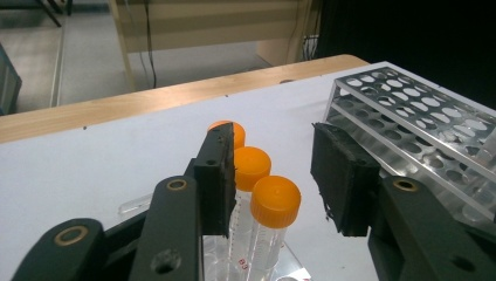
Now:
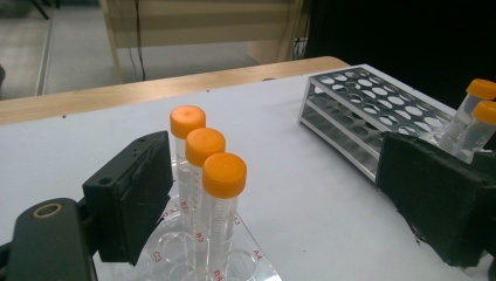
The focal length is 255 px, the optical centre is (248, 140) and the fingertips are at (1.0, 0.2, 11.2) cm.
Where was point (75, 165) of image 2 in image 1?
[99, 179]
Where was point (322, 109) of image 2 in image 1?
[349, 112]
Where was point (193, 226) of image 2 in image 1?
[233, 250]
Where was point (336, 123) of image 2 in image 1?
[365, 127]
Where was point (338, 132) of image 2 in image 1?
[363, 135]
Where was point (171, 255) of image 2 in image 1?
out of view
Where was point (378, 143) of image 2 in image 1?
[413, 148]
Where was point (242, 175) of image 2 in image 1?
[296, 202]
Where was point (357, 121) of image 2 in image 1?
[388, 124]
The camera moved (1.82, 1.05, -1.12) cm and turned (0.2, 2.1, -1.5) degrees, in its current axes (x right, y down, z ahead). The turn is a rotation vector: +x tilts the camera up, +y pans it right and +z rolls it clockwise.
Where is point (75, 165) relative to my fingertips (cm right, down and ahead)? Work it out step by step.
Same point in image 1: (99, 179)
Lens distortion: small
Without the rotation = (99, 179) rotated by (-0.2, -2.1, 1.5) degrees = (85, 177)
Disparity in y = 177 − 165 = 12 px
Pixels from centre = 177 − 140 = 37 px
Depth = (focal length × move down − pixels from centre × move ahead) / disparity = (255 × 1.05 − 37 × (-1.12)) / 12 = (267.75 − (-41.44)) / 12 = 309.19 / 12 = 25.8 cm
Right of the camera ≈ -17.7 cm
Down from the camera ≈ 2.6 cm
Offset = (right, down, depth) − fingertips = (-17.7, 2.6, 25.8) − (1.0, 0.2, 11.2) = (-18.7, 2.4, 14.6) cm
Between the fingers? no
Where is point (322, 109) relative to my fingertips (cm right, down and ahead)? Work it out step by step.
Same point in image 1: (349, 112)
Lens distortion: small
Without the rotation = (349, 112) rotated by (-0.2, -2.1, 1.5) degrees = (339, 116)
Disparity in x = 339 − 322 = 17 px
Pixels from centre = 339 − 248 = 91 px
Depth = (focal length × move right − pixels from centre × move ahead) / disparity = (255 × 1.82 − 91 × (-1.12)) / 17 = (464.1 − (-101.92)) / 17 = 566.02 / 17 = 33.3 cm
Right of the camera = (x − centre x) × depth / focal length = (322 − 248) × 33.3 / 255 = 9.7 cm
Down from the camera = (y − centre y) × depth / focal length = (109 − 140) × 33.3 / 255 = -4.0 cm
Offset = (right, down, depth) − fingertips = (9.7, -4.0, 33.3) − (1.0, 0.2, 11.2) = (8.7, -4.2, 22.1) cm
Between the fingers? no
